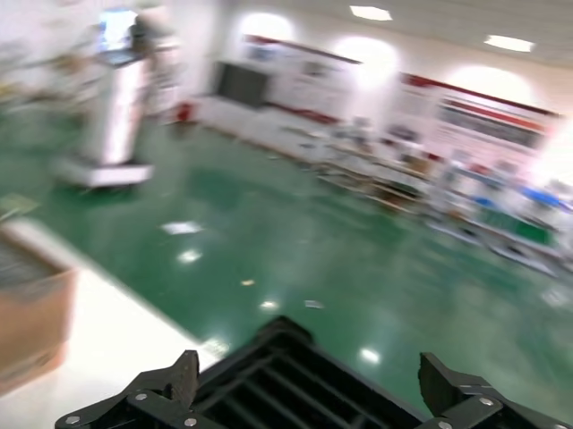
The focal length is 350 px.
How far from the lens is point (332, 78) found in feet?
20.120

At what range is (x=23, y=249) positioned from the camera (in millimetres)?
489

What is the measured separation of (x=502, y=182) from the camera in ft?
17.283

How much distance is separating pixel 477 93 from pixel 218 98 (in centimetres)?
460.6

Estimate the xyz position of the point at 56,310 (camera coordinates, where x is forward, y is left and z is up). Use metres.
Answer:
(0.469, 0.313, -0.127)

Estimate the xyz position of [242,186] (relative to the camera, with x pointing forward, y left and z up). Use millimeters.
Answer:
(4640, 609, 403)

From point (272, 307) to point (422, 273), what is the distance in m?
1.989

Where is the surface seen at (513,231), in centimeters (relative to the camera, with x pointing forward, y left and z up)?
(521.0, -337.3, -22.7)

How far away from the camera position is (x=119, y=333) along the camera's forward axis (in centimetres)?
61.4

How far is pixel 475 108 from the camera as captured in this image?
5.353 meters

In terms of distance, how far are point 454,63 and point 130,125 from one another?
4.891 m

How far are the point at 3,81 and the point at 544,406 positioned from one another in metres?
7.123

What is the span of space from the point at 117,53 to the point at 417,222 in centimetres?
469.5

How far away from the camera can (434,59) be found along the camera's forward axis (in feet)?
18.100

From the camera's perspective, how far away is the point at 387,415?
44.2 cm

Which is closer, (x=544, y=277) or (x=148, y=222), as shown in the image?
(x=148, y=222)

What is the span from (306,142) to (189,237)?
4136 millimetres

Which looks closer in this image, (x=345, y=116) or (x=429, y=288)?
(x=429, y=288)

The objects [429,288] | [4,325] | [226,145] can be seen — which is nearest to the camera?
[4,325]

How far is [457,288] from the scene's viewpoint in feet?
11.404

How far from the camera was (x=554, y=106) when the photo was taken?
16.372ft

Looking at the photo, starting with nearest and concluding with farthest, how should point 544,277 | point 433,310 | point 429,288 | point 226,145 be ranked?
point 433,310 → point 429,288 → point 544,277 → point 226,145

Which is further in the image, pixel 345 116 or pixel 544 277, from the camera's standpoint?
pixel 345 116
